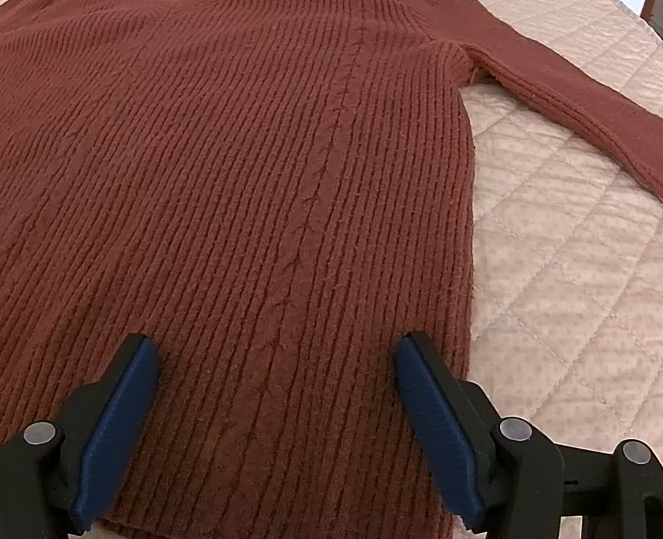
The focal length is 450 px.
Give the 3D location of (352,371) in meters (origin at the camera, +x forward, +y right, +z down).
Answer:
(0.117, 0.006, 0.027)

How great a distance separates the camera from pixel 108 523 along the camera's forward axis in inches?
3.64

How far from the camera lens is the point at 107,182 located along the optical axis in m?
0.146

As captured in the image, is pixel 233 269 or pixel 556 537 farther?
pixel 233 269

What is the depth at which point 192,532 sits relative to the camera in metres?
0.091

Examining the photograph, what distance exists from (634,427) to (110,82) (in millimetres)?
259

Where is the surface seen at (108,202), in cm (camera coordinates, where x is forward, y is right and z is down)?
(14.1, -7.7, -2.3)

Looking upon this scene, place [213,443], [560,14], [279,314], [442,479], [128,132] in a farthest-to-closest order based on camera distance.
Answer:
[560,14] > [128,132] > [279,314] > [213,443] > [442,479]

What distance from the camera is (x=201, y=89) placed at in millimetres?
183

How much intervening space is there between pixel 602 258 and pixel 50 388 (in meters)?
0.191

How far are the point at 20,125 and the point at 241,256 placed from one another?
0.136 m

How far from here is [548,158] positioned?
18.2 cm

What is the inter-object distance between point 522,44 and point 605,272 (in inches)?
6.48

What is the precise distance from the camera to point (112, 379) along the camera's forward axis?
0.088 m

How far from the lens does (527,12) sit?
282mm

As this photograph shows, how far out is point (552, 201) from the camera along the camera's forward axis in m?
0.167

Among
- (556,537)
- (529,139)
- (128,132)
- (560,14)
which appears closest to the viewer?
(556,537)

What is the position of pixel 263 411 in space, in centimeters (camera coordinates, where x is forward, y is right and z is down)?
(10.8, -1.6, 3.6)

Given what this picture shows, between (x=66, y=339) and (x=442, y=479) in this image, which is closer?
(x=442, y=479)

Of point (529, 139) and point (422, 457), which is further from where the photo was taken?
point (529, 139)

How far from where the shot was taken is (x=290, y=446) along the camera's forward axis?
4.12 inches

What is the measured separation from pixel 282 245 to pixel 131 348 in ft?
0.184

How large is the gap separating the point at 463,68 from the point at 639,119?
0.362 feet
